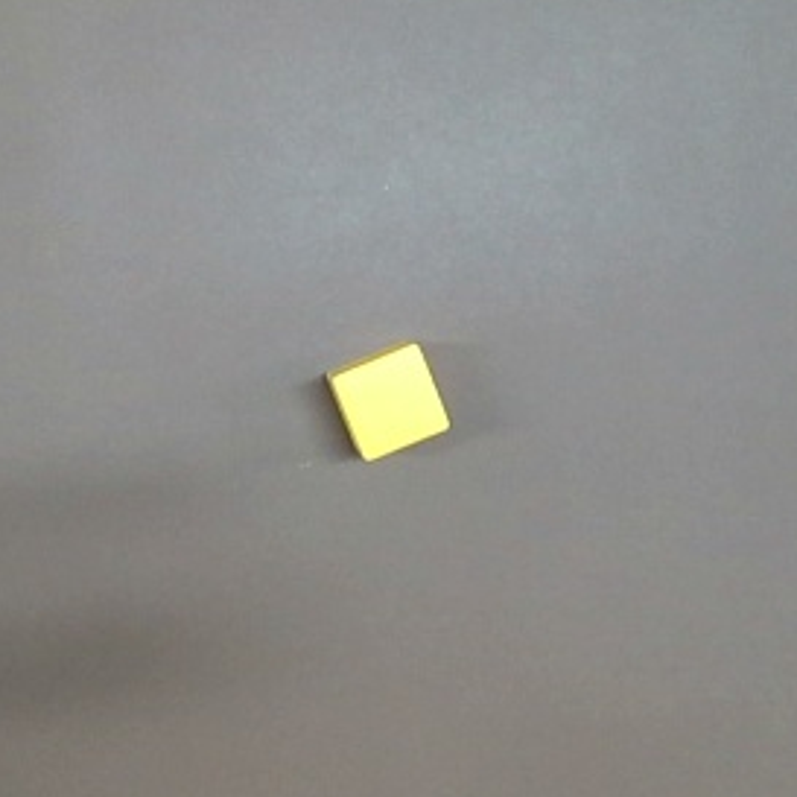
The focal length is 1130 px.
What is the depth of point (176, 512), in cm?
66.6
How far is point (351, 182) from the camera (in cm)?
63.7
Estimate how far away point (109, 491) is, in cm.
66.3
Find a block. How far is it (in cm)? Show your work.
Location: (389, 398)
Opposite edges: (370, 355), (406, 444)
Apparent span = sqrt((406 - 370)**2 + (444 - 355)**2) = 96 px
Physical span ~ 5.3 cm
Distance from the camera = focal length * physical span / apparent span = 1130 * 5.3 / 96 = 62.4 cm
